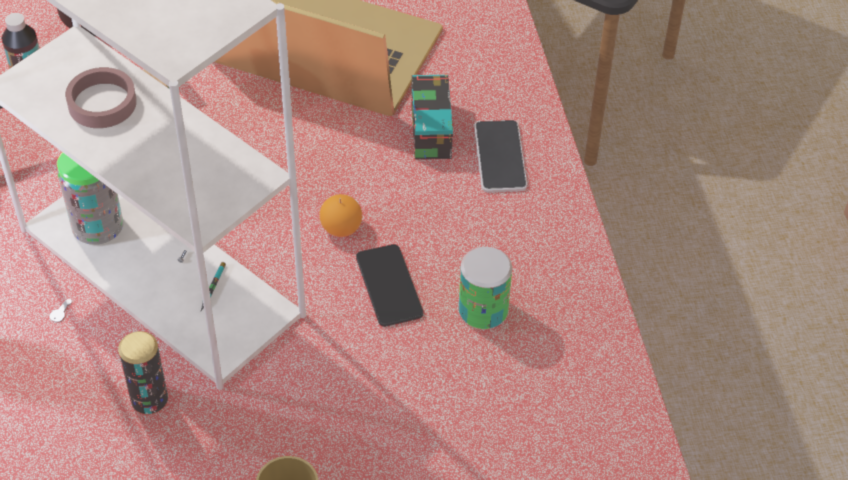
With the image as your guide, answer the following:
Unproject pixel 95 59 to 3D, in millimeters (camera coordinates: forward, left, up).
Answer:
(2184, 462, 254)

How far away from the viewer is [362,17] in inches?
105.65

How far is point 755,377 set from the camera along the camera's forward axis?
9.744ft

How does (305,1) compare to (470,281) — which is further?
(305,1)

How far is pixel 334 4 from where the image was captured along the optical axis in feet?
8.87

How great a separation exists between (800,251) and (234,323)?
137.9 centimetres

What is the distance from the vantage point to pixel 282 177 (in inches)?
80.79

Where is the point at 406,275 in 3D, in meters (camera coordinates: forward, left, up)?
(2.337, 0.026, -0.053)

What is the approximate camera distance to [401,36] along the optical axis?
2.66 meters

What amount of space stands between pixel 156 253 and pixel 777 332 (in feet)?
4.28

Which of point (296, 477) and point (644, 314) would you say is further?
point (644, 314)

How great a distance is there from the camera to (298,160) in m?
2.49

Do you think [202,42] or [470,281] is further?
[470,281]

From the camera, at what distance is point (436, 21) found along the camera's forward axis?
8.851 ft

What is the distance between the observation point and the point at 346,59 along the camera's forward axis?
245.5 cm

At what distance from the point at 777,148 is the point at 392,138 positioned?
3.790ft

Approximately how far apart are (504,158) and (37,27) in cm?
84.8
